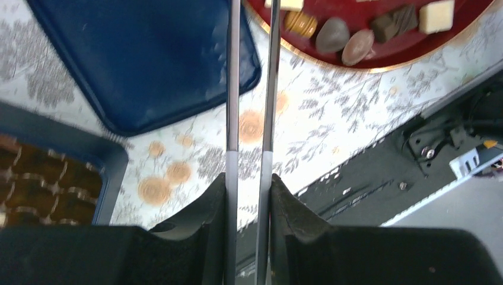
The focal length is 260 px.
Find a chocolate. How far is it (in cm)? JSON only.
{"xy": [332, 38], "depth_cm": 25.4}
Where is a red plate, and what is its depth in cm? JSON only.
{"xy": [397, 53], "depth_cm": 28.3}
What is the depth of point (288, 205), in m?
0.10
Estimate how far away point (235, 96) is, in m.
0.12
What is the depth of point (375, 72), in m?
0.27
